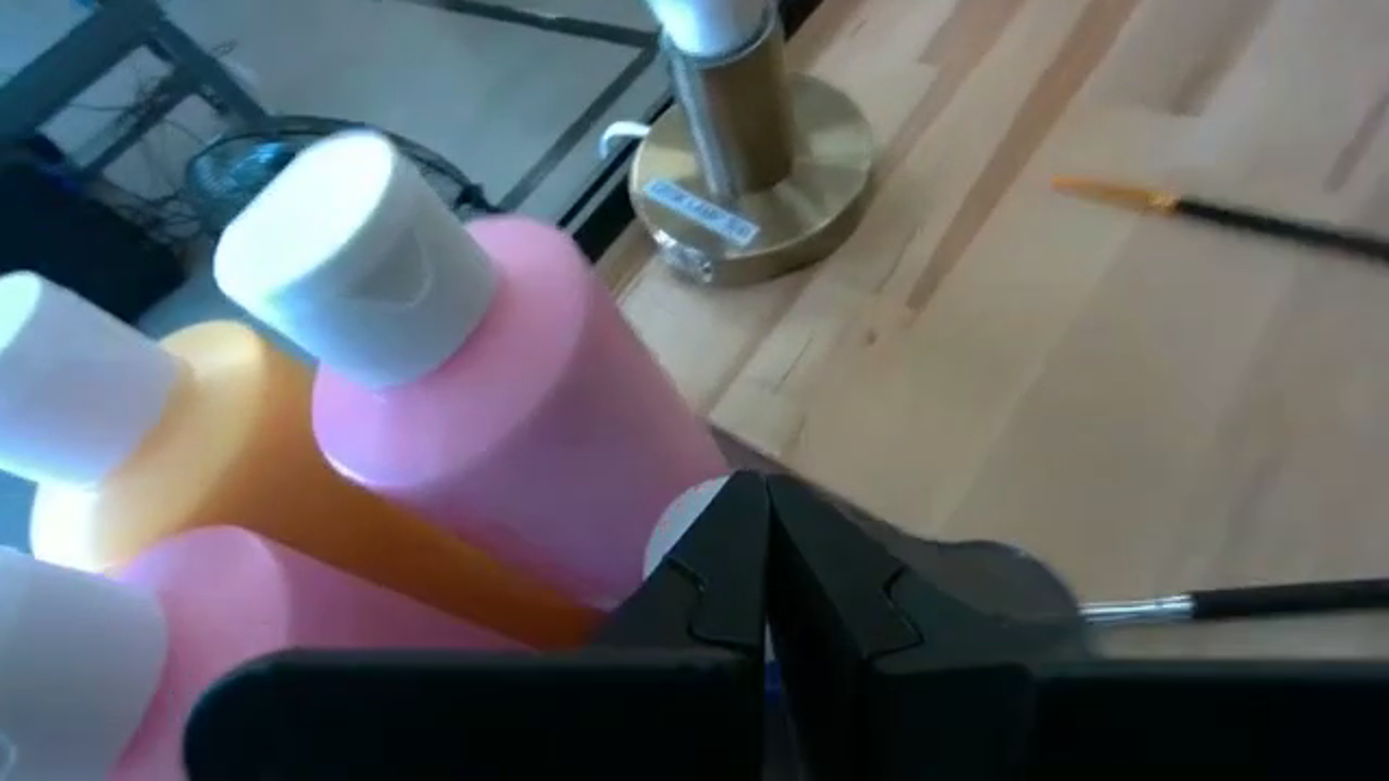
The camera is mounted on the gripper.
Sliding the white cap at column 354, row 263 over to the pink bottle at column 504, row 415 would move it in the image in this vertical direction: down.
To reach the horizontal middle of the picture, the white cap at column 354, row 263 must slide right.
